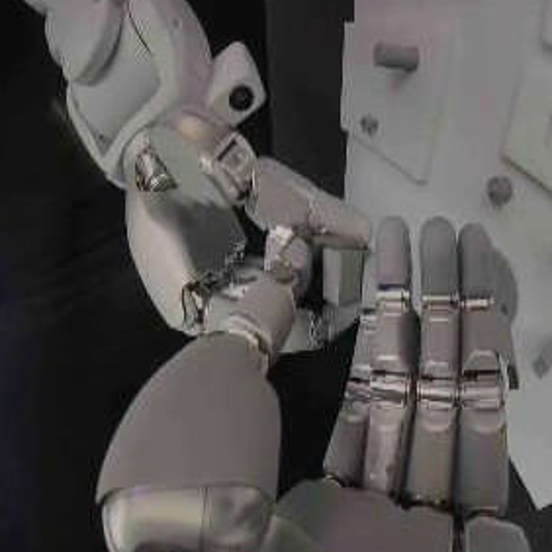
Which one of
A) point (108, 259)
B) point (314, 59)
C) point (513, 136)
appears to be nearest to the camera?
point (513, 136)

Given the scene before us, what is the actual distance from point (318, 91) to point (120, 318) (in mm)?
1061

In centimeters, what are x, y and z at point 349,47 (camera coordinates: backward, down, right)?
(-25.9, -21.0, 7.4)

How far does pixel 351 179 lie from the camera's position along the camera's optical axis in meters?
0.36

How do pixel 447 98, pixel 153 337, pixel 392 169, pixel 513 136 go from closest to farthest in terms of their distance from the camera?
pixel 513 136, pixel 447 98, pixel 392 169, pixel 153 337

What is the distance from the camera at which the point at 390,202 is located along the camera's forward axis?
0.28 meters

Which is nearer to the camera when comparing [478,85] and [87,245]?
[478,85]

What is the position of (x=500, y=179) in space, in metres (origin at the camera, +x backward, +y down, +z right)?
(-0.134, -0.059, 0.145)

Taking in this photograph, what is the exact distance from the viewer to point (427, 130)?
0.624 ft

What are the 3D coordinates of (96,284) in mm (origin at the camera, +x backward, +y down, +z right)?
(-1235, 3, -935)

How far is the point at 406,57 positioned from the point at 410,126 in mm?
52

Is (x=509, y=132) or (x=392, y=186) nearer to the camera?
(x=509, y=132)

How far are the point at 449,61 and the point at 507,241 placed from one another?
0.12 m

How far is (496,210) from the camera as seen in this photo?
0.490 ft

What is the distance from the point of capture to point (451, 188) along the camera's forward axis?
18.9 cm

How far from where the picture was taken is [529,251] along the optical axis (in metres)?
0.13

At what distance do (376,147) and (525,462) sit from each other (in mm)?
282

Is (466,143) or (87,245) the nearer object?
(466,143)

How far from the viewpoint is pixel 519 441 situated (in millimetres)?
136

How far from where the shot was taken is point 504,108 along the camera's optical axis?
0.407 feet

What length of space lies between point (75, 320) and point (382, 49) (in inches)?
54.80

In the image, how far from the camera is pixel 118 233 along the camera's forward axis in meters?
1.47

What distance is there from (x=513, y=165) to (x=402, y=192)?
0.13 m
